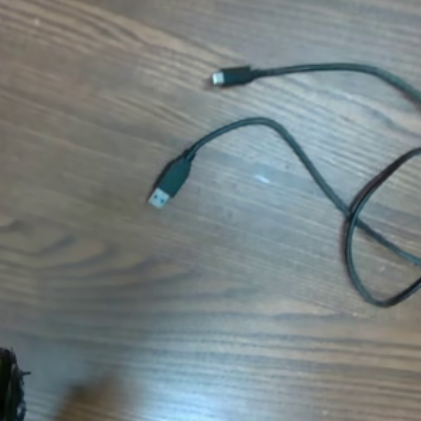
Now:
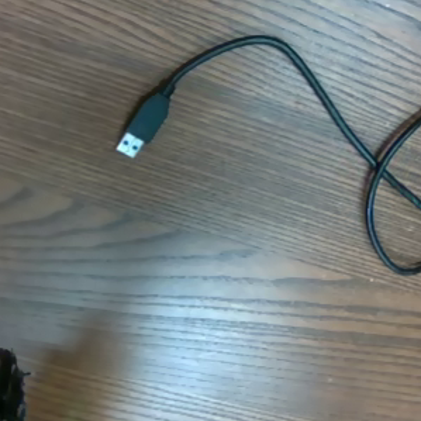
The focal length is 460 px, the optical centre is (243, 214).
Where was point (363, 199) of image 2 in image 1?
[343, 244]
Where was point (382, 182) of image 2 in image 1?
[356, 229]
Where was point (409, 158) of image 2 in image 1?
[375, 210]
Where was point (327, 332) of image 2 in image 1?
[320, 365]
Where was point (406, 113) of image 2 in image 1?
[370, 175]
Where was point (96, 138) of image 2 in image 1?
[131, 194]
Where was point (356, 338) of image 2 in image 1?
[346, 370]
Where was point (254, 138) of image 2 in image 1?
[255, 195]
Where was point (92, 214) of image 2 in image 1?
[122, 258]
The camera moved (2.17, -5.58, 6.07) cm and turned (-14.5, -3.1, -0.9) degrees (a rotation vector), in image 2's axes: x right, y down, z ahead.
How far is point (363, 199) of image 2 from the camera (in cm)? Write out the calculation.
In image 1: (343, 244)
Lens distortion: small
Corrected for the turn = (343, 244) rotated by (14.5, 3.1, 0.9) degrees = (372, 128)
Disparity in y = 128 - 199 = -71 px
Pixels from centre = 128 - 214 = -86 px
Depth = (focal length * move down - pixels from centre * move ahead) / disparity = (460 * (-5.58) - (-86) * 6.07) / (-71) = (-2566.8 - (-522.02)) / (-71) = -2044.78 / (-71) = 28.8 cm
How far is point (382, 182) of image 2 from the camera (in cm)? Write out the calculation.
In image 1: (356, 229)
Lens distortion: small
Corrected for the turn = (356, 229) rotated by (14.5, 3.1, 0.9) degrees = (387, 112)
Disparity in y = 112 - 182 = -70 px
Pixels from centre = 112 - 214 = -102 px
Depth = (focal length * move down - pixels from centre * move ahead) / disparity = (460 * (-5.58) - (-102) * 6.07) / (-70) = (-2566.8 - (-619.14)) / (-70) = -1947.66 / (-70) = 27.8 cm
